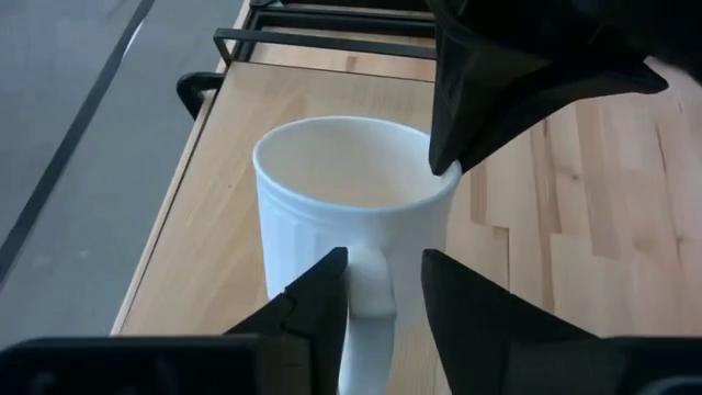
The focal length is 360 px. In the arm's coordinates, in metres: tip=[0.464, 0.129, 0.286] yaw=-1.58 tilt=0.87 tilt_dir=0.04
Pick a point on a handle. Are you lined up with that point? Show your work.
Handle: pixel (369, 343)
Going straight down, the gripper lands at: (386, 263)
Offset right in the picture ~ -0.007 m
Offset up in the picture ~ -0.023 m
Picture right, in the arm's axes = (cos(yaw), sin(yaw)) = (cos(-1.58), sin(-1.58)) = (-0.009, -1.000)
Picture up, in the arm's axes = (-sin(yaw), cos(yaw)) = (1.000, -0.009)
Move = offset right * picture right + offset up * picture up = -0.007 * (-0.009, -1.000) + (-0.023) * (1.000, -0.009) = (-0.023, 0.007) m
Goal = tip + move = (0.464, 0.129) + (-0.023, 0.007) = (0.441, 0.136) m
Length of the move = sqrt((-0.023)**2 + 0.007**2) = 0.024 m
Lined up (within 0.02 m)? 0.024 >= 0.02, so no
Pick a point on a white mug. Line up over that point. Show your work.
White mug: pixel (352, 192)
Going straight down, the gripper lands at: (386, 263)
Offset right in the picture ~ -0.013 m
Offset up in the picture ~ 0.045 m
Picture right, in the arm's axes = (cos(yaw), sin(yaw)) = (cos(-1.58), sin(-1.58)) = (-0.009, -1.000)
Picture up, in the arm's axes = (-sin(yaw), cos(yaw)) = (1.000, -0.009)
Move = offset right * picture right + offset up * picture up = -0.013 * (-0.009, -1.000) + 0.045 * (1.000, -0.009) = (0.045, 0.013) m
Goal = tip + move = (0.464, 0.129) + (0.045, 0.013) = (0.509, 0.142) m
Length of the move = sqrt(0.045**2 + 0.013**2) = 0.047 m
Lined up to begin with (within 0.02 m)? 0.047 >= 0.02, so no
